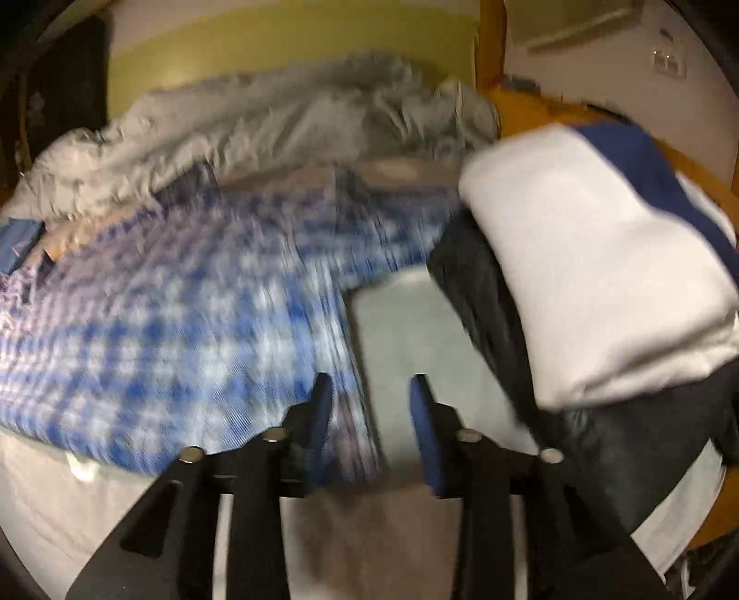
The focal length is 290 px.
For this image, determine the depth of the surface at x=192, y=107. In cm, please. 45.3 cm, roughly.
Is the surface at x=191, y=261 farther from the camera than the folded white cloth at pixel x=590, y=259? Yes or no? yes
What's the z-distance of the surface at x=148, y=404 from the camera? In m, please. It's about 0.158 m away.
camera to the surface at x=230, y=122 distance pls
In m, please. Estimated at 0.504 m.
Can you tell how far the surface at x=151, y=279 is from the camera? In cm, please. Approximately 26.7 cm.
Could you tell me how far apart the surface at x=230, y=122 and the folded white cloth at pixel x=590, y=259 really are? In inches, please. Approximately 28.2 in.
